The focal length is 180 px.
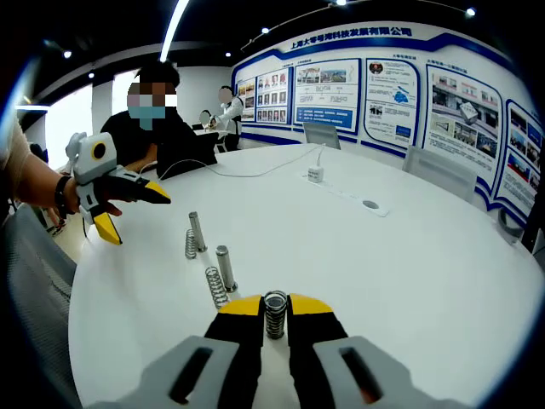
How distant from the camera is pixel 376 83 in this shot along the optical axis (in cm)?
144.5

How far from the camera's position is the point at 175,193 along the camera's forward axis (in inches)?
15.54

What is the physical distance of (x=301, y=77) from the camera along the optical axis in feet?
7.349

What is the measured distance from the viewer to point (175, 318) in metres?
0.137

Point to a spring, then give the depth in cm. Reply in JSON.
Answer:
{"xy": [274, 314], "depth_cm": 10.8}

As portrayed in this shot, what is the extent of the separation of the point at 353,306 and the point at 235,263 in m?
0.149

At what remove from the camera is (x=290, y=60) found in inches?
88.34

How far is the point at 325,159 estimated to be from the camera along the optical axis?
2.411ft

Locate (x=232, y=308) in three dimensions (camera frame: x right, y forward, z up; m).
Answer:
(-0.022, 0.080, -0.050)

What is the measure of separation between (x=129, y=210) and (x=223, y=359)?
426 millimetres

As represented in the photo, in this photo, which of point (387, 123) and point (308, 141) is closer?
point (308, 141)

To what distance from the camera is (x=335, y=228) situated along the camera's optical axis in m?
0.287

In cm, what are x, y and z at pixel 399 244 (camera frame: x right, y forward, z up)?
(20.8, 24.6, -5.8)

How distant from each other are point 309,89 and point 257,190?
2606 millimetres

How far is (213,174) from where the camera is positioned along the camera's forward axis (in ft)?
1.715

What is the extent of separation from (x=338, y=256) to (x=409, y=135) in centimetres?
198.2

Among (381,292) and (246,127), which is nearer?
(381,292)

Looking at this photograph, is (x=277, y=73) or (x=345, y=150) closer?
(x=345, y=150)
